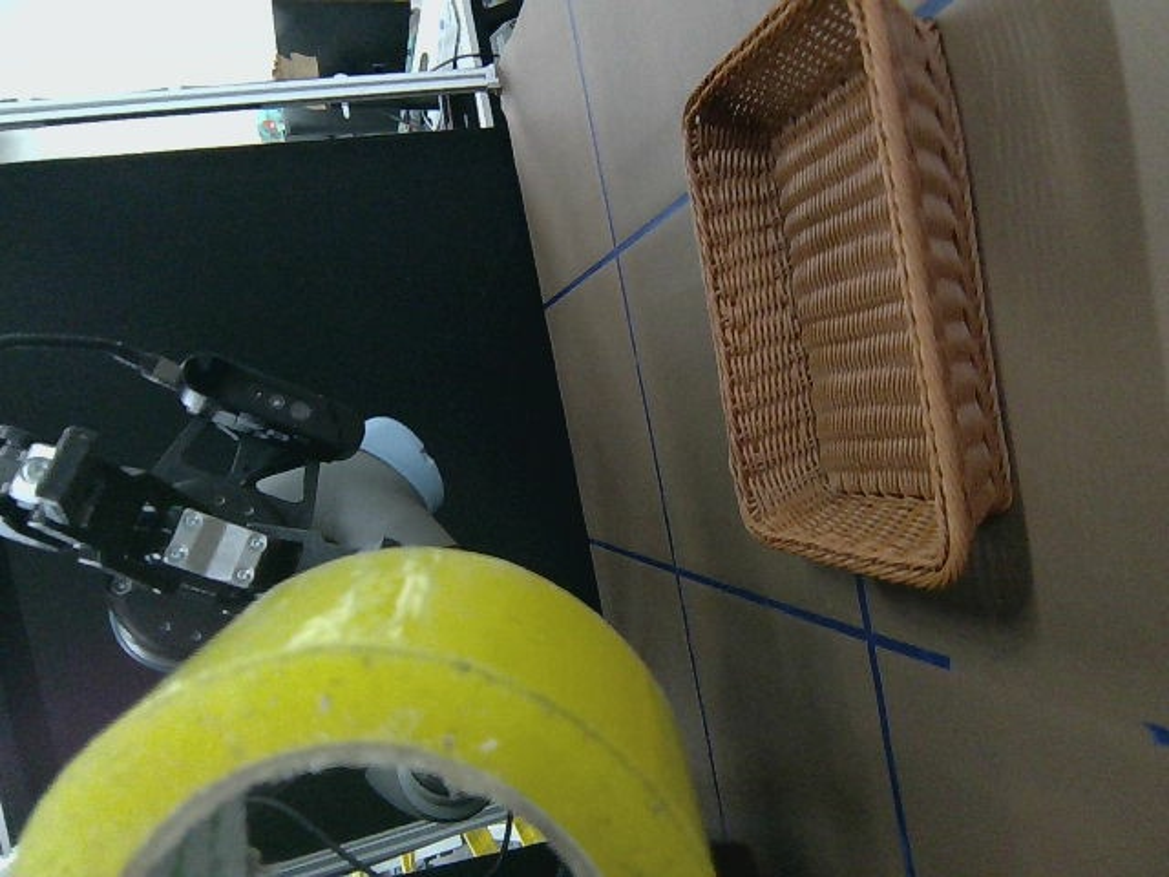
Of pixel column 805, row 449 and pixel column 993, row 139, pixel column 993, row 139 is lower.
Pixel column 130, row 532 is 44.9 centimetres above the work surface.
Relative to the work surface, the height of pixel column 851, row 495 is 1.5 centimetres.
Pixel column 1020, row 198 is 0.0 centimetres above the work surface.
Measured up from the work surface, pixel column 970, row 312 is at 1.5 centimetres.
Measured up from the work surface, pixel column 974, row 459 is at 3.3 centimetres.
